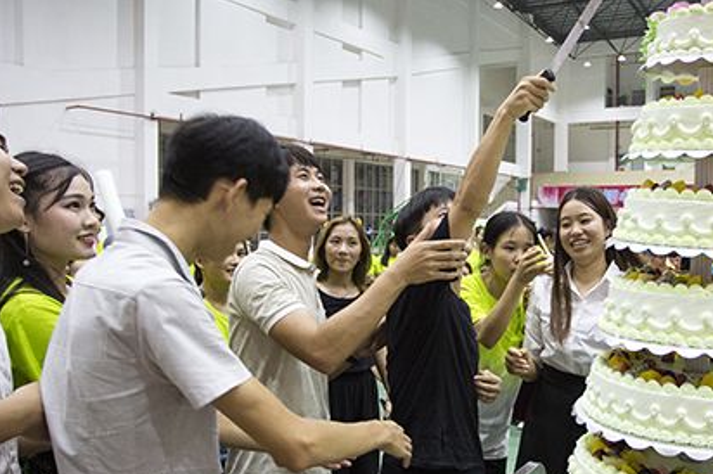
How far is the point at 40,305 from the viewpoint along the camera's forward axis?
1673 mm

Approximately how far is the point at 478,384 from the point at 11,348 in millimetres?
1167

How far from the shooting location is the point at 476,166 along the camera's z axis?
67.3 inches

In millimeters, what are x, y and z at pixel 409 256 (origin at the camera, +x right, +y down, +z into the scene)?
(121, 46, 1598)

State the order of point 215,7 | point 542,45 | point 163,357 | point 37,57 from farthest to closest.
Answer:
point 542,45, point 215,7, point 37,57, point 163,357

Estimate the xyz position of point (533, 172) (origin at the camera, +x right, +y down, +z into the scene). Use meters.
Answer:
(5.35, -1.93, 21.44)

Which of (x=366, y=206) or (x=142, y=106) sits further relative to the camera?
(x=366, y=206)

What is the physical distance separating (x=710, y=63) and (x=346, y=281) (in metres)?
1.88

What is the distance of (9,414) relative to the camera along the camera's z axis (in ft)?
3.95

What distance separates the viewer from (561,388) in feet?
8.06

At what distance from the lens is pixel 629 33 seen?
20.3 m

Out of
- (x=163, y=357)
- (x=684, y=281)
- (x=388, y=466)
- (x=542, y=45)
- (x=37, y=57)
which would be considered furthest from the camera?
(x=542, y=45)

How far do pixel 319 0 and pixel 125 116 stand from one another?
13.7 ft

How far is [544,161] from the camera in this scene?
71.5ft

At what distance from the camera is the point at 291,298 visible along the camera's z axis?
1702 mm

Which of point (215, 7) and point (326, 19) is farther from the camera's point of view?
point (326, 19)

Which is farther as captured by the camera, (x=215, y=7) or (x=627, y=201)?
(x=215, y=7)

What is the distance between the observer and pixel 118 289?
1201mm

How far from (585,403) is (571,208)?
1.09 metres

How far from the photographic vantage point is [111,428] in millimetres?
1222

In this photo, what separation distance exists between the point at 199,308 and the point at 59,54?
730cm

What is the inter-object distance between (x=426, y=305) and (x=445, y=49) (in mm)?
13716

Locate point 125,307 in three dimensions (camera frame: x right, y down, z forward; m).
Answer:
(-0.36, 0.11, 1.20)
